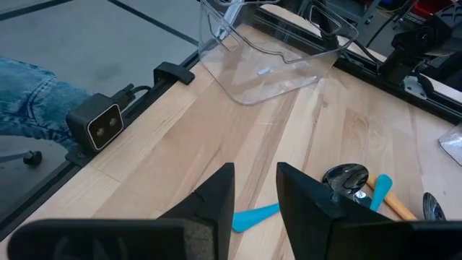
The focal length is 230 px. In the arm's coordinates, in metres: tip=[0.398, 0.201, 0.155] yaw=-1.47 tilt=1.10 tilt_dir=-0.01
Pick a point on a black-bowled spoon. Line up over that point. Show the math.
Black-bowled spoon: pixel (434, 214)
Where the gripper would land: (207, 256)
Offset right in the image ≈ 0.300 m
Offset up in the image ≈ 0.063 m
Image right, in the arm's axes = (cos(yaw), sin(yaw)) = (cos(-1.47), sin(-1.47)) = (0.101, -0.995)
Image up, in the arm's axes = (-sin(yaw), cos(yaw)) = (0.995, 0.101)
Move = offset right · image right + offset up · image up = 0.300 · (0.101, -0.995) + 0.063 · (0.995, 0.101) = (0.093, -0.292) m
Goal = tip + move = (0.398, 0.201) + (0.093, -0.292) = (0.491, -0.091) m
Distance to move = √(0.093² + (-0.292)²) = 0.306 m
Already lined up (within 0.02 m)? 0.306 ≥ 0.02, so no
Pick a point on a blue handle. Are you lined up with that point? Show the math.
Blue handle: pixel (384, 183)
Where the gripper would land: (207, 256)
Offset right in the image ≈ 0.247 m
Offset up in the image ≈ 0.105 m
Image right, in the arm's axes = (cos(yaw), sin(yaw)) = (cos(-1.47), sin(-1.47)) = (0.101, -0.995)
Image up, in the arm's axes = (-sin(yaw), cos(yaw)) = (0.995, 0.101)
Move = offset right · image right + offset up · image up = 0.247 · (0.101, -0.995) + 0.105 · (0.995, 0.101) = (0.129, -0.235) m
Goal = tip + move = (0.398, 0.201) + (0.129, -0.235) = (0.527, -0.034) m
Distance to move = √(0.129² + (-0.235)²) = 0.268 m
Lined up (within 0.02 m)? 0.268 ≥ 0.02, so no
